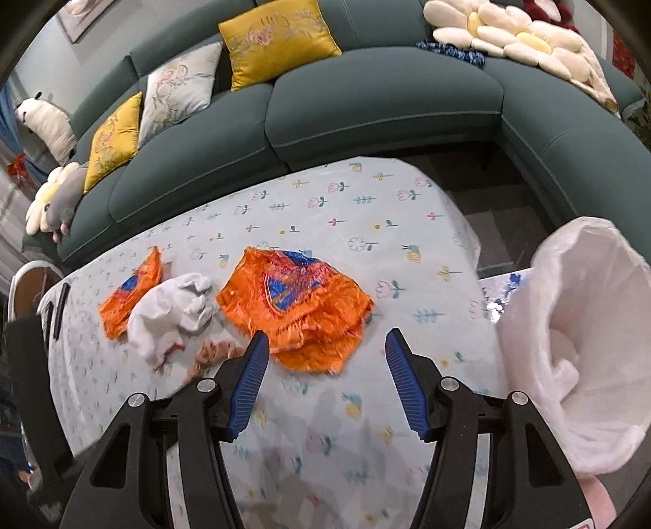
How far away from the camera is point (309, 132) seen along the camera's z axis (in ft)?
1.871

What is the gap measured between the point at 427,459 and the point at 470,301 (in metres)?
0.127

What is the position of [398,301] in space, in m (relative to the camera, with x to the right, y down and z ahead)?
(0.057, 0.022, 0.196)

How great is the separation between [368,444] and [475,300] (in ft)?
0.455

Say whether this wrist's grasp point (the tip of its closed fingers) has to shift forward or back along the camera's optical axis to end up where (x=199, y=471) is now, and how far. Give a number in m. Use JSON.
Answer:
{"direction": "back", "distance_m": 0.088}

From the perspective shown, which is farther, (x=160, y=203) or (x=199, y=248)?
(x=160, y=203)

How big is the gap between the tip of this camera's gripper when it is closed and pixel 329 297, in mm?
65

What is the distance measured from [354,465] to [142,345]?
0.192 meters

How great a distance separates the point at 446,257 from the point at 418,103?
53.6cm

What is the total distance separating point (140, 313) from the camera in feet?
0.617

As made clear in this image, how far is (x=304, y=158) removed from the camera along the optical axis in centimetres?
65.1

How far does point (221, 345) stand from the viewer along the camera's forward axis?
198mm

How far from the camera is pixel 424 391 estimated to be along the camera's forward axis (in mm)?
75

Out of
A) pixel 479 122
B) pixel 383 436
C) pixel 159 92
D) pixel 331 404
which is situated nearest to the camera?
pixel 383 436

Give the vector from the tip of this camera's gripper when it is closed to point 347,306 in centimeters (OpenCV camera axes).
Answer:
(1.4, -1.2, 6.1)

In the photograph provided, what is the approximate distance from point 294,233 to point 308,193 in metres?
0.057

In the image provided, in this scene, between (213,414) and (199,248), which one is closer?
(213,414)

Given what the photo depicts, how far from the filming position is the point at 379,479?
13.4cm

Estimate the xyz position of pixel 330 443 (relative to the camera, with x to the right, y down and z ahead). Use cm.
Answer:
(0.2, 12.6, 15.6)

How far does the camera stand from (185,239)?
0.992 feet

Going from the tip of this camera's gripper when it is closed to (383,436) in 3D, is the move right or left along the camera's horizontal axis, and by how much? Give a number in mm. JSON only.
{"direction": "right", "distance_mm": 39}

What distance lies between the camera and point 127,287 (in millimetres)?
277

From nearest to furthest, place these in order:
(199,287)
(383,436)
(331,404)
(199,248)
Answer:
(383,436)
(331,404)
(199,287)
(199,248)

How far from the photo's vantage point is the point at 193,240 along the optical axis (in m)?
0.295

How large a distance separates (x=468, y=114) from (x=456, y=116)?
0.039m

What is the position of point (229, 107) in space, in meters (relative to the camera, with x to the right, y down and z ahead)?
(-0.315, -0.533, 0.639)
